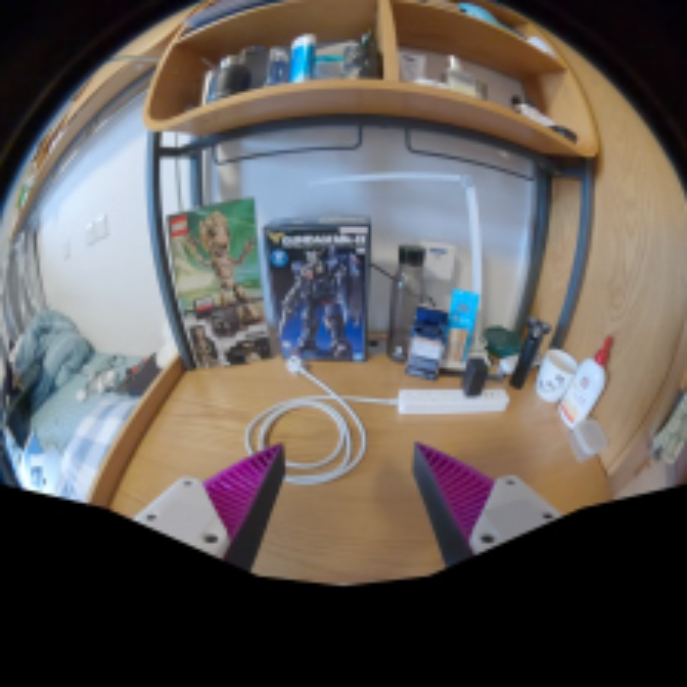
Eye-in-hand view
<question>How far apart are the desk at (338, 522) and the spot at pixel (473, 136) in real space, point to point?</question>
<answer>27in or so.</answer>
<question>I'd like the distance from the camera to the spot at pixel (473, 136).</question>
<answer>Its depth is about 14in.</answer>
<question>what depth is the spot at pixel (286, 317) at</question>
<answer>21in from the camera.</answer>
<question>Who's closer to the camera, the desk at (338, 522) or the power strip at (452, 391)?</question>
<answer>the desk</answer>
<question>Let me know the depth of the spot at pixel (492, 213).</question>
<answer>The depth is 21in.</answer>
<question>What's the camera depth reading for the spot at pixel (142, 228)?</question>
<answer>Roughly 23in from the viewpoint.</answer>
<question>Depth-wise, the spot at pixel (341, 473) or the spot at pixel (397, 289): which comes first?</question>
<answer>The closer one is the spot at pixel (341, 473).</answer>
